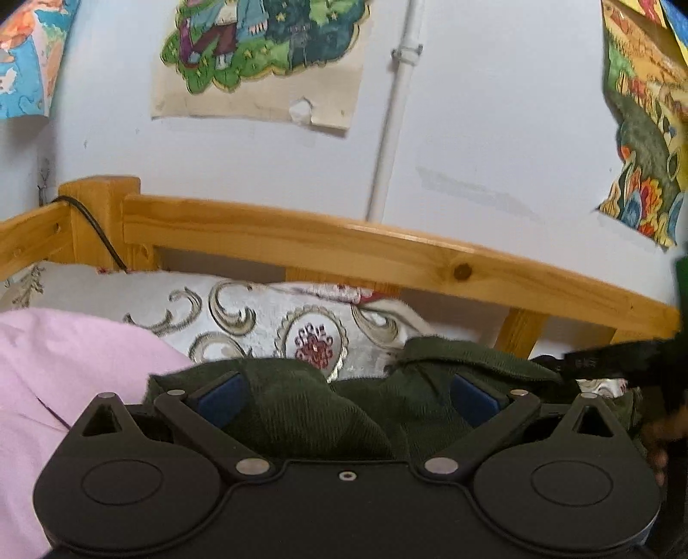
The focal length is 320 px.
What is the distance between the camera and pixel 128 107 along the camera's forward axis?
29.9cm

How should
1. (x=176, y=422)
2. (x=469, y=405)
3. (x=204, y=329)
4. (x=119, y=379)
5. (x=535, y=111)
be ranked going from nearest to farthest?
(x=176, y=422)
(x=469, y=405)
(x=119, y=379)
(x=204, y=329)
(x=535, y=111)

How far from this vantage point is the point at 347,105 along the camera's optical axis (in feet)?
1.045

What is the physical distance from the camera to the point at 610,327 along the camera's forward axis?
0.350 m

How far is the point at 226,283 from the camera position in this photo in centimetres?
26.6

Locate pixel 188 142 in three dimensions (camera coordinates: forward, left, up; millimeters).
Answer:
(331, 199, 188)

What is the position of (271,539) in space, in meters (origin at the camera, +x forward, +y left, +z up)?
(0.039, 0.012, -0.040)

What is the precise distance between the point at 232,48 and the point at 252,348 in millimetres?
340

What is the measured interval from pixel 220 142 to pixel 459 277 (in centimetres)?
31.8

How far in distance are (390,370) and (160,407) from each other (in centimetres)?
23.2

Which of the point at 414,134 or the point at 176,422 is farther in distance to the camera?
the point at 414,134

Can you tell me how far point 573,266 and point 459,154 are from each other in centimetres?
23.6

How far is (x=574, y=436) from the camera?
0.197 ft

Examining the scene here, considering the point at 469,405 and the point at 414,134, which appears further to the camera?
the point at 414,134

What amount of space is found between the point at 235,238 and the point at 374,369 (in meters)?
0.190

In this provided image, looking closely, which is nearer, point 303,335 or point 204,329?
point 204,329

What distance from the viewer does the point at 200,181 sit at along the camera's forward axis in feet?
1.161

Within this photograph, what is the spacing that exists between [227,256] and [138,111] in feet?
0.825

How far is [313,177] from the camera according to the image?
35.7cm

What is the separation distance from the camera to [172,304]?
214mm

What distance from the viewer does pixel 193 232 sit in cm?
30.9

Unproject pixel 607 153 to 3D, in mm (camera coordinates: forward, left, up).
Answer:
(310, -365, 197)

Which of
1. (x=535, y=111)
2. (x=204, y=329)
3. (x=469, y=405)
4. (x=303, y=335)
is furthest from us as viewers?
(x=535, y=111)
